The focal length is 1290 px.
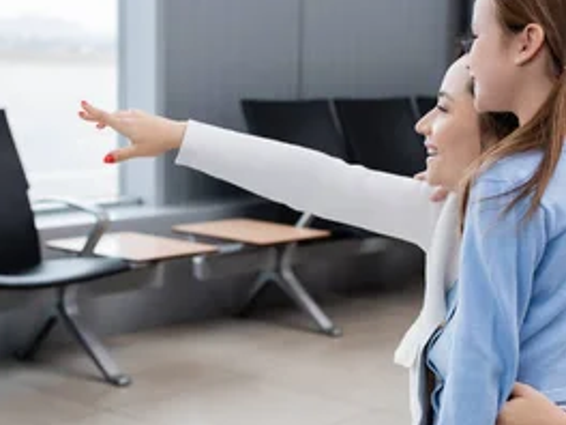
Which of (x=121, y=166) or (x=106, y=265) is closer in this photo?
(x=106, y=265)

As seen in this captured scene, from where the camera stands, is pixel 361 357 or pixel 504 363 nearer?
pixel 504 363

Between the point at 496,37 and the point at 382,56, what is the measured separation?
5.93 m

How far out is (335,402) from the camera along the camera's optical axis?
4.74 m

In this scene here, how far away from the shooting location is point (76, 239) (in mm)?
5561

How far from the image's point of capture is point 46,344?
18.0ft

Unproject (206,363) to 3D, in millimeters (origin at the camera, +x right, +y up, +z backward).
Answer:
(-315, -625, -5313)

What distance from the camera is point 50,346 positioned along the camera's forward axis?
18.0 ft

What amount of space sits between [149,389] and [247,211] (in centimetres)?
183

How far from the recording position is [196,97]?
6.33m

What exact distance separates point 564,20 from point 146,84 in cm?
478

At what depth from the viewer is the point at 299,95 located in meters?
6.93

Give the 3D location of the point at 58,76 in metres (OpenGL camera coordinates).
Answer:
(-1.06, 0.64, -6.19)

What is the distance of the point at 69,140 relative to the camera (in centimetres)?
632

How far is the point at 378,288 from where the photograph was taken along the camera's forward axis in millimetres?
7097

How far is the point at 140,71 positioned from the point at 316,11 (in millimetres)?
1187

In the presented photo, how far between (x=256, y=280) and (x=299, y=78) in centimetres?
117

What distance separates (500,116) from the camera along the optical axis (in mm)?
1694

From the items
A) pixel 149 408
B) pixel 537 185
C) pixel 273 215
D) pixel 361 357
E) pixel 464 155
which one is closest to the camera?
pixel 537 185

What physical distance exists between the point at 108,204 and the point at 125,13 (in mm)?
917

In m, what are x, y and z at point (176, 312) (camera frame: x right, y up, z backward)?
(-0.50, -0.47, -6.13)

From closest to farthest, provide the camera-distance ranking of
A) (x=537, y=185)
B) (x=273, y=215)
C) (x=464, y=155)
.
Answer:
(x=537, y=185) < (x=464, y=155) < (x=273, y=215)

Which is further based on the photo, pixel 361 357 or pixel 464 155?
pixel 361 357
